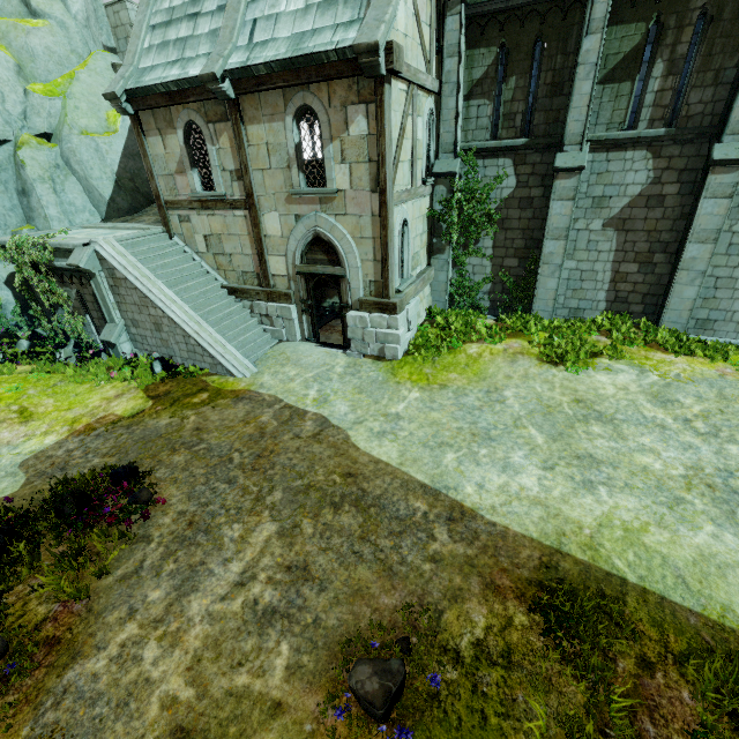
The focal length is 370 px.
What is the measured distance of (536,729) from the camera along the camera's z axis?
3.87 m

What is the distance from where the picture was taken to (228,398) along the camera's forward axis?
1016cm

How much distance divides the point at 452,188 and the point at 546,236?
346 centimetres

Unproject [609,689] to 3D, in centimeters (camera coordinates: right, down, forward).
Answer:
(266, 356, 411)

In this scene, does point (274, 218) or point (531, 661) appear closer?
point (531, 661)

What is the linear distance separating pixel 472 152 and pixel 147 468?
509 inches

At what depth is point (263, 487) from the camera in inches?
286

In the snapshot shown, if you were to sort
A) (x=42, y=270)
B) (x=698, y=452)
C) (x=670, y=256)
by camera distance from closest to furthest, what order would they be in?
1. (x=698, y=452)
2. (x=670, y=256)
3. (x=42, y=270)

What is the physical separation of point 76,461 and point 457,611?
27.8 ft

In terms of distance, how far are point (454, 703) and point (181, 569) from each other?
170 inches

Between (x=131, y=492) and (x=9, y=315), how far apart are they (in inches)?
571

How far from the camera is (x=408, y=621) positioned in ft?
16.8

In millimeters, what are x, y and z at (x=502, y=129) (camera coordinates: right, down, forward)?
(4216, -7574, 11680)

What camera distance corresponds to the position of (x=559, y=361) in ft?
33.9

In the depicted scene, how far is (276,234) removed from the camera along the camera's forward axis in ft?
37.3

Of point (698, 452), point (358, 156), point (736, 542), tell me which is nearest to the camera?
point (736, 542)

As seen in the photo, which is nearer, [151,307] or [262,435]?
[262,435]

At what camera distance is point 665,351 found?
34.2ft

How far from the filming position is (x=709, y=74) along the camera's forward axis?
9.39m

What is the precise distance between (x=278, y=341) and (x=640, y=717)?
38.8ft

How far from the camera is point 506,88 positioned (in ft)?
36.7

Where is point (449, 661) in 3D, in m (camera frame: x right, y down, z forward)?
(1.01, 3.68, 4.67)

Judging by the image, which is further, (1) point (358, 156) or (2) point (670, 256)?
(2) point (670, 256)
